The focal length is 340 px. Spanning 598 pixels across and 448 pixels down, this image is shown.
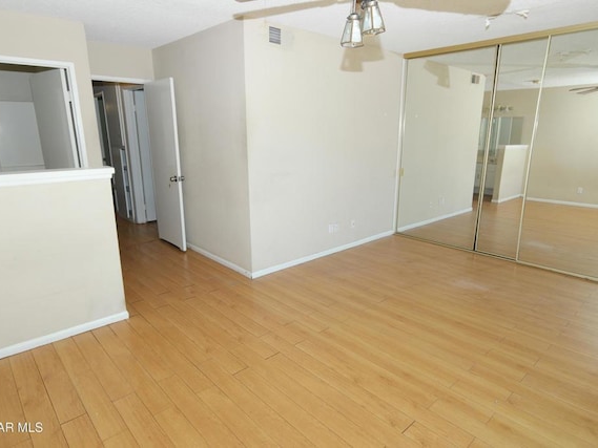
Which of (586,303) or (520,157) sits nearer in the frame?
(586,303)

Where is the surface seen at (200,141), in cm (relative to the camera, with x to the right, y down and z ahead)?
(-119, -100, 415)

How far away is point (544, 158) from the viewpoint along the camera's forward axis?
5039 mm

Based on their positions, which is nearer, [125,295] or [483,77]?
[125,295]

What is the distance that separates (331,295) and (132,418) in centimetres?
201

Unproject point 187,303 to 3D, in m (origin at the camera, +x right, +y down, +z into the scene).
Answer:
(-1.06, 0.76, 3.28)

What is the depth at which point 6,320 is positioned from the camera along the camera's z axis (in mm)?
2447

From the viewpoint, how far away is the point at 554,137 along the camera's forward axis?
4.92 metres

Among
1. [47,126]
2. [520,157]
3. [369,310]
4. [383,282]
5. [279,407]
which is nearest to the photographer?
[279,407]

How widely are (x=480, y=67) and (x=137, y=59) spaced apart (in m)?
4.65

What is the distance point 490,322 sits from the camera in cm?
293

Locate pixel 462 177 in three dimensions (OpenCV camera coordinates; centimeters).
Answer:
(284, -80, 588)

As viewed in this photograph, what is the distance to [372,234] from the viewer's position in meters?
5.19

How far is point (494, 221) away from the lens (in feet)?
18.6

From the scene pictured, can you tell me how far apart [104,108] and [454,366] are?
680 centimetres

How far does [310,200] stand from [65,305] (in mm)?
2625

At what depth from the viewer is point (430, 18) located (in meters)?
3.23

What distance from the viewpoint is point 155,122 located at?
465cm

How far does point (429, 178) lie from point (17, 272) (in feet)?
17.8

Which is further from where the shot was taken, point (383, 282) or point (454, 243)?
point (454, 243)

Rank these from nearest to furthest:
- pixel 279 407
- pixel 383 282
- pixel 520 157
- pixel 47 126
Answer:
pixel 279 407 < pixel 383 282 < pixel 47 126 < pixel 520 157

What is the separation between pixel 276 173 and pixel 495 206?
14.3ft

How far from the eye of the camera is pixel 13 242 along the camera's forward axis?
2.41 metres
